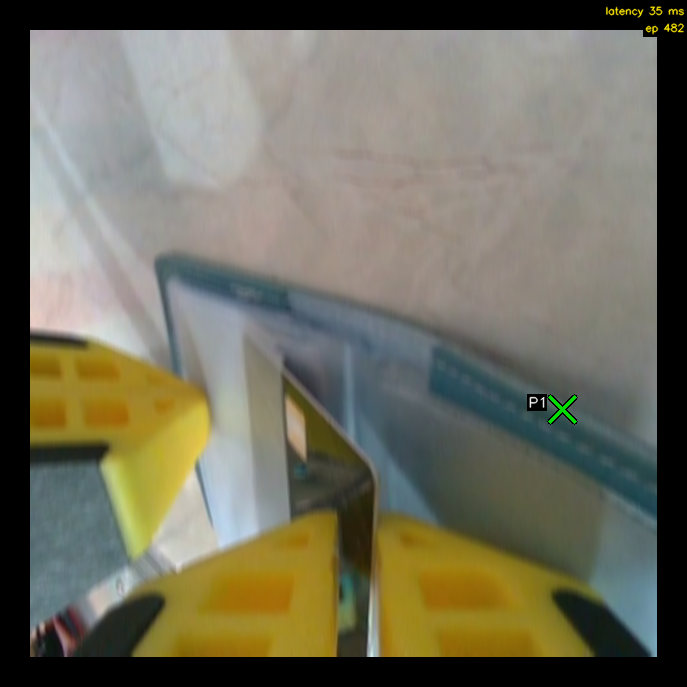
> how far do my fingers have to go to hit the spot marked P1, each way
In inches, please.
right by 1.2, up by 1.2, back by 0.1
